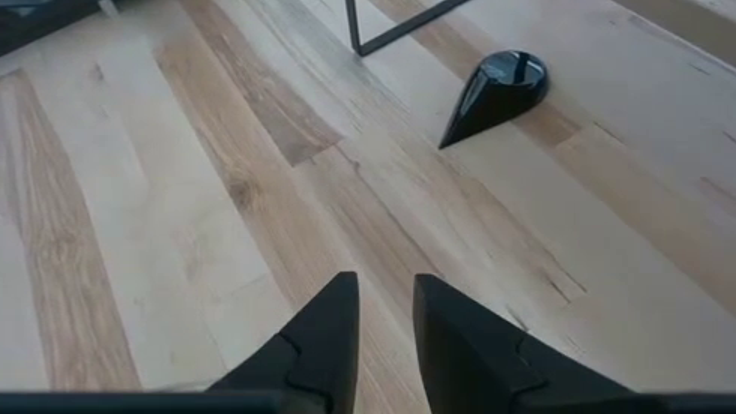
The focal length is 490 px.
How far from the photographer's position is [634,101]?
317 millimetres

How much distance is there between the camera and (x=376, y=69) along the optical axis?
14.18 inches

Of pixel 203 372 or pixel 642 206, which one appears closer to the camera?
pixel 203 372

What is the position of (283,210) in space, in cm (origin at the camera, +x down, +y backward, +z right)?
(0.2, -30.0, -5.3)

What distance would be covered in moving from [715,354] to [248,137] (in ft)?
0.951

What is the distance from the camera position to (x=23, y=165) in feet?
1.145

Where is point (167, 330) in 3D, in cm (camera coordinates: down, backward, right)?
(6.9, -26.4, -11.2)

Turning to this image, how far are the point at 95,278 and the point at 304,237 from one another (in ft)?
0.433

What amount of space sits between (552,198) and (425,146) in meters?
0.082

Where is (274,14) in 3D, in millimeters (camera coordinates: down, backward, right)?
(-166, -414, -81)

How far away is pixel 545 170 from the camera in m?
0.295

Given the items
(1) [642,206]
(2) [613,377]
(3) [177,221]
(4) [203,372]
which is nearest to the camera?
(2) [613,377]

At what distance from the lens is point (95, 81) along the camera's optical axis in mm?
393

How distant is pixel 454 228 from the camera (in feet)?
0.918

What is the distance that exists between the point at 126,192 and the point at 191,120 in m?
0.071

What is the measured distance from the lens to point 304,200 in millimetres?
303

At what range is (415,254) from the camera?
10.79 inches

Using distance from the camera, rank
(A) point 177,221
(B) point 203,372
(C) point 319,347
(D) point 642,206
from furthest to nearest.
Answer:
1. (A) point 177,221
2. (D) point 642,206
3. (B) point 203,372
4. (C) point 319,347

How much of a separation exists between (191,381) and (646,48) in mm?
356

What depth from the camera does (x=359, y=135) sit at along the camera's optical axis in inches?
12.87

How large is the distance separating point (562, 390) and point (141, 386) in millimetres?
247

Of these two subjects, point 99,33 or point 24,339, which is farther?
point 99,33
